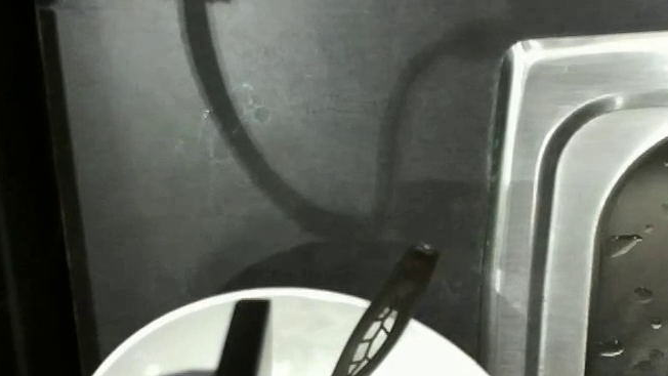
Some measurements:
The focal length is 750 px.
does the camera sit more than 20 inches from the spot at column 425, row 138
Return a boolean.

False

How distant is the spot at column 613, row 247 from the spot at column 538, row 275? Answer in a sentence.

The distance is about 5.7 inches.

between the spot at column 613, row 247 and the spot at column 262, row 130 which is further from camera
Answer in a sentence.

That's the spot at column 613, row 247.

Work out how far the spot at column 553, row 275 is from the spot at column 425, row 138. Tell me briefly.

Looks like 3.0 inches.

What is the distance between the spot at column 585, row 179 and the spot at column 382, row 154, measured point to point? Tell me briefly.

Roughly 3.2 inches.

